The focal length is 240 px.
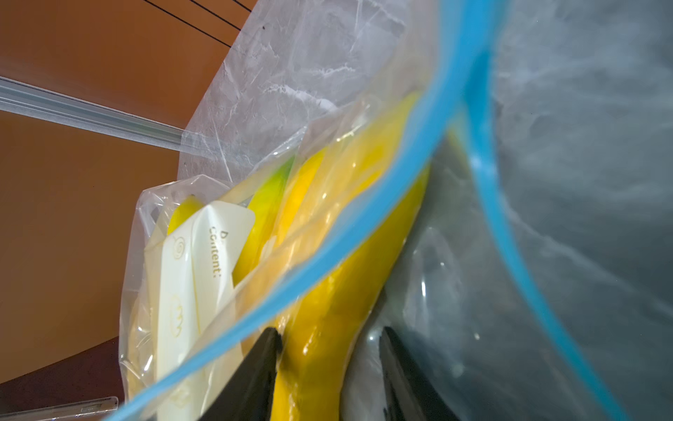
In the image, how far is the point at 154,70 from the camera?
1.355 ft

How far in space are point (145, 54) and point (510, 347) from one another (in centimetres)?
54.0

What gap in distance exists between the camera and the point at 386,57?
120mm

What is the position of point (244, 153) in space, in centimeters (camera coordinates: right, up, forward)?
(-9.1, 5.2, 25.5)

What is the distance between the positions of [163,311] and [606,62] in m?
0.190

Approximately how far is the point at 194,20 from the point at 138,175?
0.385m

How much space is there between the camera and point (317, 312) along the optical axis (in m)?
0.082

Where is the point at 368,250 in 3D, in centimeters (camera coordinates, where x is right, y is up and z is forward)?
(1.4, -1.5, 8.3)

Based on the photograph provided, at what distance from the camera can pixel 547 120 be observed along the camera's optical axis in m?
0.070

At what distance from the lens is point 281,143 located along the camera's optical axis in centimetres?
19.4

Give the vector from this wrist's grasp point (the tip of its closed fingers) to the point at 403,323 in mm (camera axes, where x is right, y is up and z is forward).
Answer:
(30, 5, 2)

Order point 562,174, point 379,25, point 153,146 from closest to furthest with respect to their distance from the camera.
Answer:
point 562,174 → point 379,25 → point 153,146

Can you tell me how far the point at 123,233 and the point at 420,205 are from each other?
25.61 inches

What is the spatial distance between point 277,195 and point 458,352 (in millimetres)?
97

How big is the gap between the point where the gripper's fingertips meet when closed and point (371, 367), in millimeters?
27

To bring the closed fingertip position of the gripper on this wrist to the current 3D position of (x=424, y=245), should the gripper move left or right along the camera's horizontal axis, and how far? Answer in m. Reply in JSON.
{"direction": "right", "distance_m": 0.038}

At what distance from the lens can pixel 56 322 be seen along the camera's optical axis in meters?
0.439

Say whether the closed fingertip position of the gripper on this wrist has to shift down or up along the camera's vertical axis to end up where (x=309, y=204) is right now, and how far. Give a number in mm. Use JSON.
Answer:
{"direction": "up", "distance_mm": 51}

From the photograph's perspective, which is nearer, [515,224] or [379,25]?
[515,224]

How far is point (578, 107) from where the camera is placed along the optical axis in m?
0.066

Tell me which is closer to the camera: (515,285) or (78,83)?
(515,285)

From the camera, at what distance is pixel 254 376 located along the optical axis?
6.9 cm

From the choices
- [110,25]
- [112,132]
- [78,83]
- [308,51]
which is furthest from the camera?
[112,132]

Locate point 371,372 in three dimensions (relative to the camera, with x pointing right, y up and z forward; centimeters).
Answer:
(1.9, -7.0, 10.6)

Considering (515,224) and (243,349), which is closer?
(515,224)

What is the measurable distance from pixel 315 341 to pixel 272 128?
0.173 metres

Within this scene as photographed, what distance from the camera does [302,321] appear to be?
3.32 inches
